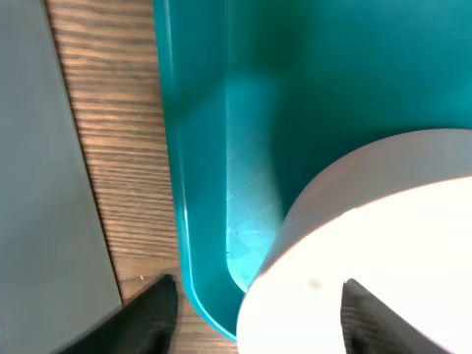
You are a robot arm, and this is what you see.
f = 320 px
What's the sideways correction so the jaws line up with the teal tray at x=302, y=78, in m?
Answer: 0.014 m to the right
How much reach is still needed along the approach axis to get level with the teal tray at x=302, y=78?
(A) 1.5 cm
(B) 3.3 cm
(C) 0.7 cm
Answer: (B) 3.3 cm
